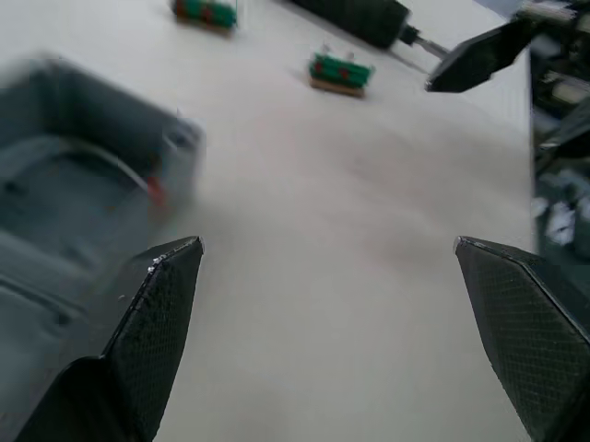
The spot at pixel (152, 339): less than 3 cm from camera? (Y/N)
N.

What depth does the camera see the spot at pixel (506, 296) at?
Approx. 7.6 cm.

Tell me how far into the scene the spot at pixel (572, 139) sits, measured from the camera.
Approx. 16.3 cm.

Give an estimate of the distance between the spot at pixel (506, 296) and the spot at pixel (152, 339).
Approx. 7.2 cm.

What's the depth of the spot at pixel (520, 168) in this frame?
Approx. 31.3 cm.

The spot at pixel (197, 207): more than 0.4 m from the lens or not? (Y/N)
N.

